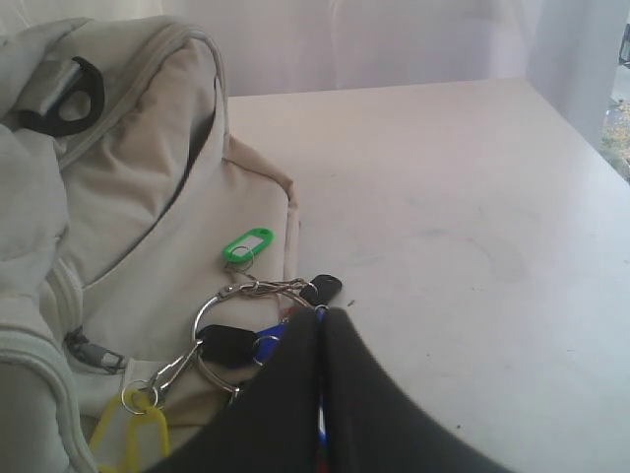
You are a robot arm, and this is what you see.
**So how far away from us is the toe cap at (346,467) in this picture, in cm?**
not found

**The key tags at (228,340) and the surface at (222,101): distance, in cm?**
approximately 17.1 cm

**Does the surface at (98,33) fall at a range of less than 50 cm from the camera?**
yep

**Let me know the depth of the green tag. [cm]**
approximately 36.9 cm

